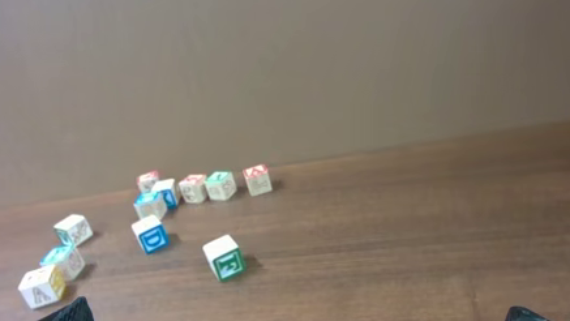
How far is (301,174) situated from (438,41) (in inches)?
10.04

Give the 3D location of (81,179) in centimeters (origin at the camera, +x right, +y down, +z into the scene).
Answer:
(-33.7, 3.2, 71.0)

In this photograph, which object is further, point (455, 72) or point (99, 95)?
point (99, 95)

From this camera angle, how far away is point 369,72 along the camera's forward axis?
0.578 metres

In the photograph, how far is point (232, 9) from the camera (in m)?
0.564

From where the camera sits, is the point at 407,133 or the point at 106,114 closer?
the point at 407,133

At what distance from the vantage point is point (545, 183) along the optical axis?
44.8cm

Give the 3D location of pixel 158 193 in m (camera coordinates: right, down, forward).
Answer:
(-0.171, 0.045, 0.579)

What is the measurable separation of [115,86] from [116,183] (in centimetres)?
16.6

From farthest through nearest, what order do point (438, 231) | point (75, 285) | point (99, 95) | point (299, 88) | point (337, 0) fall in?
point (99, 95) → point (299, 88) → point (337, 0) → point (75, 285) → point (438, 231)

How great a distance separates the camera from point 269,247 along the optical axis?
45.8 centimetres

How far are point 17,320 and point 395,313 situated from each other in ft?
1.259

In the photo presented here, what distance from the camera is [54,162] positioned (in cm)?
70.2

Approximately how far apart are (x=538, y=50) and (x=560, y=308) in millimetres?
369

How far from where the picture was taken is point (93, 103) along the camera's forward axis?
0.648 metres

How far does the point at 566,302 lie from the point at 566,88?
363mm

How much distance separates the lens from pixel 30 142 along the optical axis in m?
0.691

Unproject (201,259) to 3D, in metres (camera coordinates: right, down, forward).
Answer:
(-0.091, 0.108, 0.466)

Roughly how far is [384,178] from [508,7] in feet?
0.863

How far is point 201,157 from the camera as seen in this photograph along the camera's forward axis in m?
0.666

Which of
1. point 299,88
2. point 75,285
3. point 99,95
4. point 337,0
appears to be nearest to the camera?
point 75,285

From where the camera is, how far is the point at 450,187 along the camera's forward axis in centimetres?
48.6

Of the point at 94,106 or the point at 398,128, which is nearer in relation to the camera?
the point at 398,128
